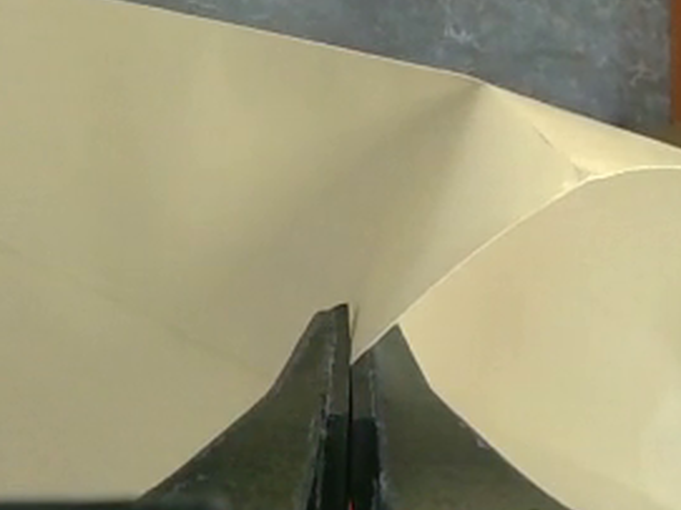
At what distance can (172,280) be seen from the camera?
0.579 ft

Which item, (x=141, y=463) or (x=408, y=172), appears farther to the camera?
(x=141, y=463)

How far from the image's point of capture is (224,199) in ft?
0.557

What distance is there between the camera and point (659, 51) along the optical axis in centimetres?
78.6

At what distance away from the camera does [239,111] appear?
0.169m

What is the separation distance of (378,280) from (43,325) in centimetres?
8.7

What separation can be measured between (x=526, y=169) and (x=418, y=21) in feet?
1.518

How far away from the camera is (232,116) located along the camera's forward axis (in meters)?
0.170

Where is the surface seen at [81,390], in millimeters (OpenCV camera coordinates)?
(-49, 26, 191)

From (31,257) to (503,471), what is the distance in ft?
0.461

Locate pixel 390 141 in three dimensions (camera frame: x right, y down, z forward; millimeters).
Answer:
(8, -17, 149)

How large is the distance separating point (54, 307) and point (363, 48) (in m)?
0.372

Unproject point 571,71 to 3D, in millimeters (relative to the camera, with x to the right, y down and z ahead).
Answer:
(164, -130, 690)

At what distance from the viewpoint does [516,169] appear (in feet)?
0.442

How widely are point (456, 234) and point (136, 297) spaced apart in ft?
0.235

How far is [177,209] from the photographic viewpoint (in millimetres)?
177

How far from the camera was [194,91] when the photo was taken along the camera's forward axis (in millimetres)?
176

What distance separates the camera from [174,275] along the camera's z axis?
176 millimetres

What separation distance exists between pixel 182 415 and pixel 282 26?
0.360 m
